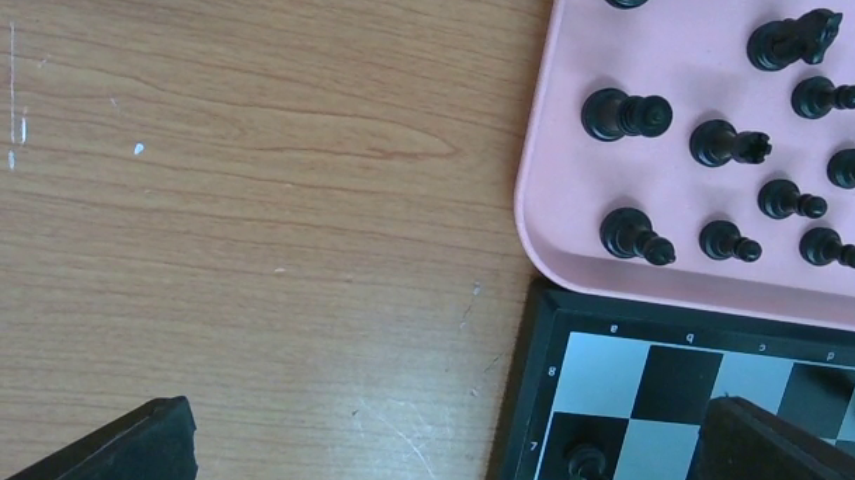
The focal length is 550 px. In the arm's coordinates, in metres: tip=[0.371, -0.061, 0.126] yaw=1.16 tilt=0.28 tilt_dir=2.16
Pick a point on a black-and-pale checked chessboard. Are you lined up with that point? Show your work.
Black-and-pale checked chessboard: at (622, 378)
Going straight down, the gripper lands at: (402, 267)
Gap right in the image ≈ 0.082 m
Gap up in the image ≈ -0.042 m
Image right, in the arm's axes = (cos(yaw), sin(yaw)) = (cos(1.16), sin(1.16)) = (0.399, 0.917)
Image up, in the arm's axes = (-sin(yaw), cos(yaw)) = (-0.917, 0.399)
Move = gap right × image right + gap up × image up = 0.082 × (0.399, 0.917) + (-0.042) × (-0.917, 0.399) = (0.071, 0.058) m
Target = tip + move = (0.371, -0.061) + (0.071, 0.058) = (0.442, -0.003) m
Distance to move = √(0.071² + 0.058²) = 0.092 m
Lined up (within 0.02 m)? 0.092 ≥ 0.02, so no
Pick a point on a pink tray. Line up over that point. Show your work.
Pink tray: at (675, 48)
Going straight down, the gripper lands at: (402, 267)
Gap right in the image ≈ 0.100 m
Gap up in the image ≈ 0.079 m
Image right, in the arm's axes = (cos(yaw), sin(yaw)) = (cos(1.16), sin(1.16)) = (0.399, 0.917)
Image up, in the arm's axes = (-sin(yaw), cos(yaw)) = (-0.917, 0.399)
Move = gap right × image right + gap up × image up = 0.100 × (0.399, 0.917) + 0.079 × (-0.917, 0.399) = (-0.033, 0.123) m
Target = tip + move = (0.371, -0.061) + (-0.033, 0.123) = (0.338, 0.062) m
Distance to move = √((-0.033)² + 0.123²) = 0.127 m
Already lined up (within 0.02 m)? 0.127 ≥ 0.02, so no
